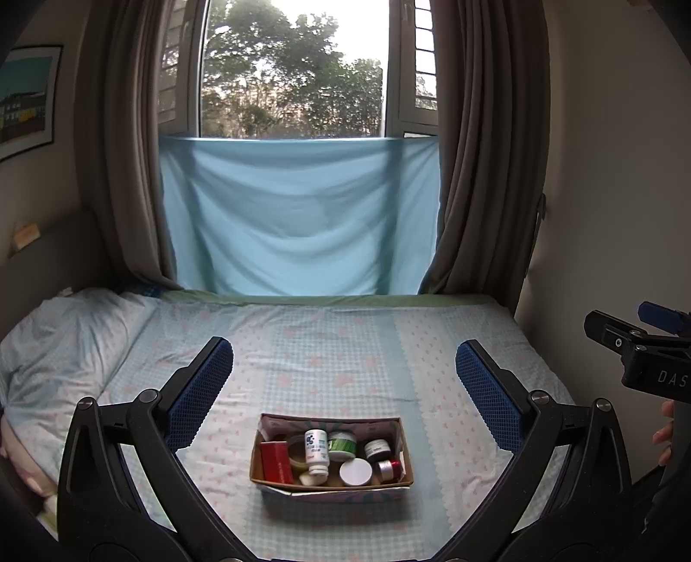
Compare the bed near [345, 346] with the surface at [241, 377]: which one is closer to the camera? the surface at [241, 377]
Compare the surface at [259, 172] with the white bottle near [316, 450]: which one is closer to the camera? the white bottle near [316, 450]
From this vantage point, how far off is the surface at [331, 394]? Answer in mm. roughly 669mm
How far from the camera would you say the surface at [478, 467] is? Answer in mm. roughly 443mm
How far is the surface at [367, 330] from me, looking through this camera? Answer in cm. roughly 89.9cm
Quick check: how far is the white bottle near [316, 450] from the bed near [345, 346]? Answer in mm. roughly 413mm
